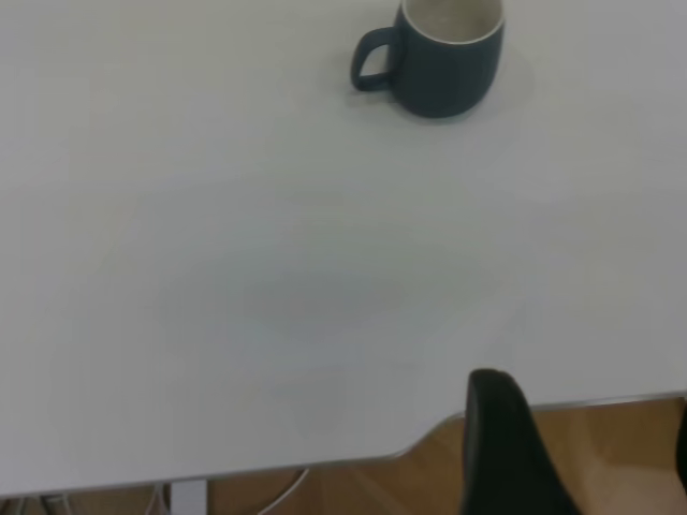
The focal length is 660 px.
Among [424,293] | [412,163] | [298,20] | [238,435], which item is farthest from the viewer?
[298,20]

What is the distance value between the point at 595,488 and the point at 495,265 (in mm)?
1252

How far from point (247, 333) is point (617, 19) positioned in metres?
0.46

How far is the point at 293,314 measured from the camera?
496 millimetres

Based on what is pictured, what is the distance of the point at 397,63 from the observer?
1.765 ft

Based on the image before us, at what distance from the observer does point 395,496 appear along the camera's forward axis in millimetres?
1507

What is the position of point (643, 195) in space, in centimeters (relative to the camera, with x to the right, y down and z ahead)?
(24.3, -5.8, 55.1)

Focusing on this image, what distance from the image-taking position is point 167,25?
0.61 meters

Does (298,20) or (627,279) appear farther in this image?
(298,20)

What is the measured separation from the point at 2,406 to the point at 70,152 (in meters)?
0.21

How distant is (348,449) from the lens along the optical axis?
457 millimetres

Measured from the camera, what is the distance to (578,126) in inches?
22.76

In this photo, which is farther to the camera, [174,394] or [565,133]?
[565,133]

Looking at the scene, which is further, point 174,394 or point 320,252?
point 320,252

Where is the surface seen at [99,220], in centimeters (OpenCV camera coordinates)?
(-19.9, -3.5, 52.3)

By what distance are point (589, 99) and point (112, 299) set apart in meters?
0.44

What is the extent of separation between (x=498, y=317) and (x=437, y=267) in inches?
2.37

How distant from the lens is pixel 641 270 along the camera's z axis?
0.52m

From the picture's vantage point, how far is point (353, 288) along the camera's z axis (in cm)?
50.7

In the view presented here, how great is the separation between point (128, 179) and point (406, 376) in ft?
0.90

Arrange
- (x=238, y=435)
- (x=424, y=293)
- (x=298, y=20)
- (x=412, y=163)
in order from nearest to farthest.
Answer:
1. (x=238, y=435)
2. (x=424, y=293)
3. (x=412, y=163)
4. (x=298, y=20)

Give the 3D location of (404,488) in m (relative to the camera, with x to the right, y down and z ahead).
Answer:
(0.122, 0.513, 1.515)

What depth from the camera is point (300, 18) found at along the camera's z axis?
618mm
